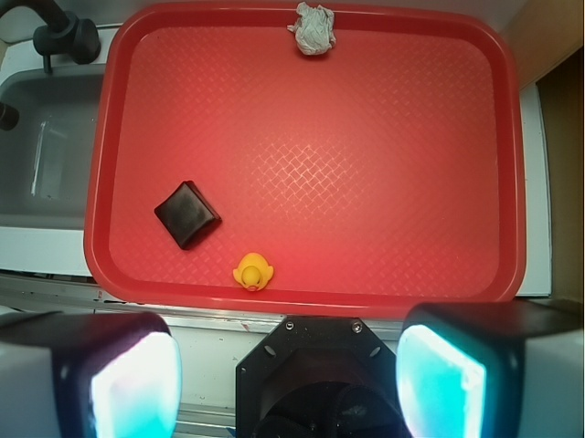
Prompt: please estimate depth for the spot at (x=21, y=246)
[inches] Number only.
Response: 11.2

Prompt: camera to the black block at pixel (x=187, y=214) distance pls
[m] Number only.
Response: 0.256

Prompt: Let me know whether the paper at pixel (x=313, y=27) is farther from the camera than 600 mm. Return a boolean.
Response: false

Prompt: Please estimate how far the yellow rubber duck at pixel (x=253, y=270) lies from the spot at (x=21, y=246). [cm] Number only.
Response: 24.1

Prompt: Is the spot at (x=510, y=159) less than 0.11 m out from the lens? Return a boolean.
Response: false

